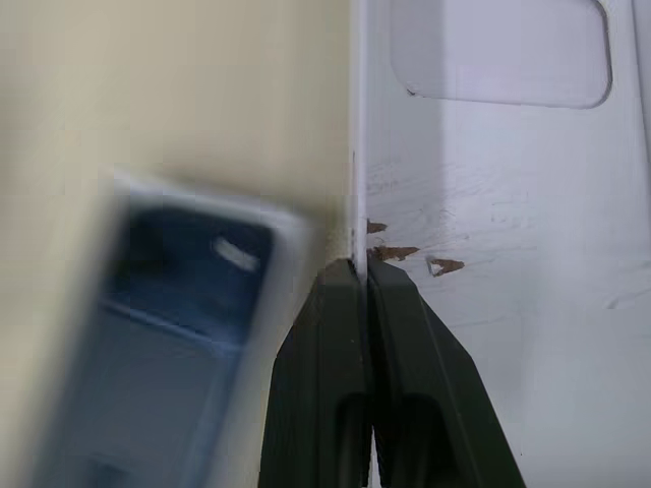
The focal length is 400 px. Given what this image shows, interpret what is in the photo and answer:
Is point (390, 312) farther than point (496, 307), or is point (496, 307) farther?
point (496, 307)

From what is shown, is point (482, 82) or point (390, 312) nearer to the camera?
point (390, 312)

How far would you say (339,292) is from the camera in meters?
0.078

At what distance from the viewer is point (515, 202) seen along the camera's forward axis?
0.123m

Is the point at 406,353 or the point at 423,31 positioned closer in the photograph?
the point at 406,353

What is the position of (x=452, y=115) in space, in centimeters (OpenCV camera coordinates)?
(4.1, -4.0, 12.3)

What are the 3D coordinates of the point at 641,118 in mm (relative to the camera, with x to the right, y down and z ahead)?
(106, -42, 131)

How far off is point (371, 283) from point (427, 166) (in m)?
0.056

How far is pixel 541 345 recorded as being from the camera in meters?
0.118

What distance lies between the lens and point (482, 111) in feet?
0.408

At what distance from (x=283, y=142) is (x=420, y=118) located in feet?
0.183

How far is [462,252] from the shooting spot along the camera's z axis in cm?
11.8

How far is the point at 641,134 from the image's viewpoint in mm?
131

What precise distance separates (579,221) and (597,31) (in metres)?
0.066

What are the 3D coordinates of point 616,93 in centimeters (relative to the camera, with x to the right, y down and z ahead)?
(9.9, -5.0, 13.2)

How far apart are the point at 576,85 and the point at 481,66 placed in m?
0.034

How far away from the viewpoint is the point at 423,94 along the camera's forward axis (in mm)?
123

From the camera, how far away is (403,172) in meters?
0.120

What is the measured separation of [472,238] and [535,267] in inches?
0.86

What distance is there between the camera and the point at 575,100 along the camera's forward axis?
0.129 metres

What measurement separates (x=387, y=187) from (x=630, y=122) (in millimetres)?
87
